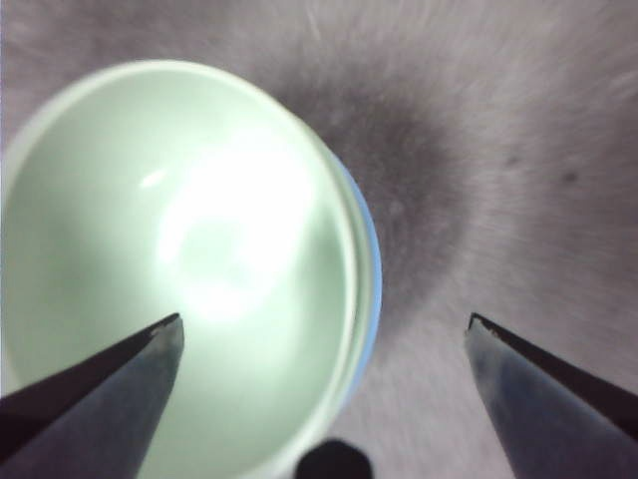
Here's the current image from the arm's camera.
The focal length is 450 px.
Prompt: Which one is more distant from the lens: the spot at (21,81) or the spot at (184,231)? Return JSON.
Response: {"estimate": "spot at (21,81)"}

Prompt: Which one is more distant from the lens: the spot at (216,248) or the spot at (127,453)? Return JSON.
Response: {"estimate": "spot at (216,248)"}

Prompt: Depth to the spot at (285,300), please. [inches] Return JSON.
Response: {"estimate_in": 8.0}

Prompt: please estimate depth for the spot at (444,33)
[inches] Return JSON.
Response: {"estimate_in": 8.3}

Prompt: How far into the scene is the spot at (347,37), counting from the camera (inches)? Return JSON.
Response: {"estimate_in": 8.8}

